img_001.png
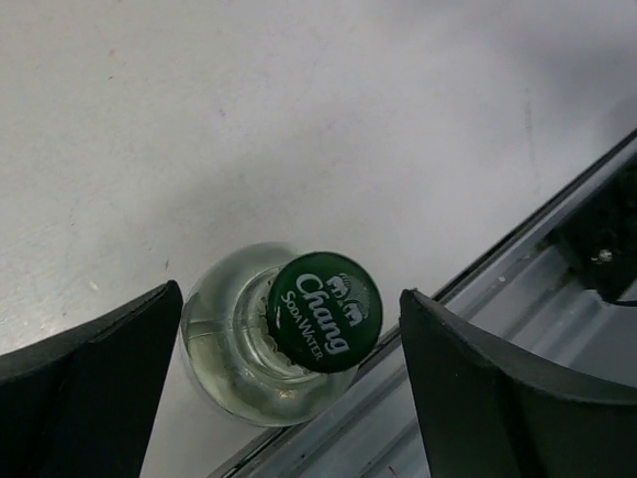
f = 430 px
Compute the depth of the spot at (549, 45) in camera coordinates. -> 15.9 inches.
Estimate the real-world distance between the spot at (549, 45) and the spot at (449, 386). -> 16.3 inches.
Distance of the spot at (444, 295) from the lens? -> 11.7 inches.
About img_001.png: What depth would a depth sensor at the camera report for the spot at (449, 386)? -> 3.9 inches.
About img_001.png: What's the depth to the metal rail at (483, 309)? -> 11.9 inches.
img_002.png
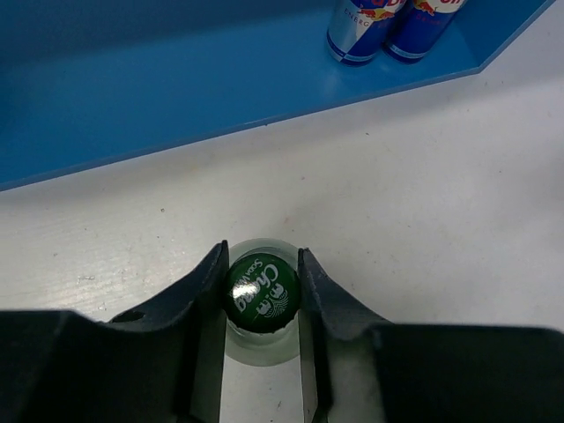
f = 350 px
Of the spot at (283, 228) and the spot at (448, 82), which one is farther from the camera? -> The spot at (448, 82).
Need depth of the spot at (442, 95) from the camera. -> 13.8 inches.
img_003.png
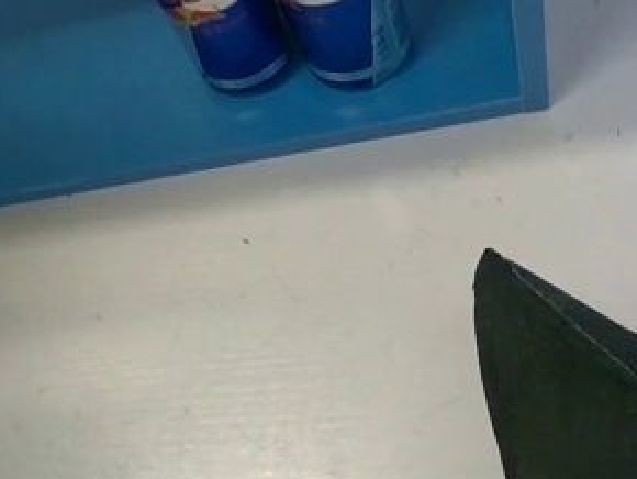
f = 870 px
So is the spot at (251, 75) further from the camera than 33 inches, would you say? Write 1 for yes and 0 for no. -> 0
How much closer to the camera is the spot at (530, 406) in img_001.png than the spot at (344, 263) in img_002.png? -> 9.1 inches.
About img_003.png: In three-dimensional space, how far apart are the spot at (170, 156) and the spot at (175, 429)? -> 5.2 inches.
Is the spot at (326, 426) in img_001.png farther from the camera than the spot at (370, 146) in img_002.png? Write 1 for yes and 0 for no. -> 0
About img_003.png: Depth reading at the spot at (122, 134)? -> 17.1 inches.
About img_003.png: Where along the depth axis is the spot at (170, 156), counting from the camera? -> 16.6 inches.
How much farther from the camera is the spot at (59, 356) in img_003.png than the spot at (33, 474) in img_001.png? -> 12.9 inches.
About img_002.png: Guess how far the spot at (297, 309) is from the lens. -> 3.2 inches.
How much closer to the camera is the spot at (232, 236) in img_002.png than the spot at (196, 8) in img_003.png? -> 2.8 inches.
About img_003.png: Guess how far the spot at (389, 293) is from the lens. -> 14.6 inches.
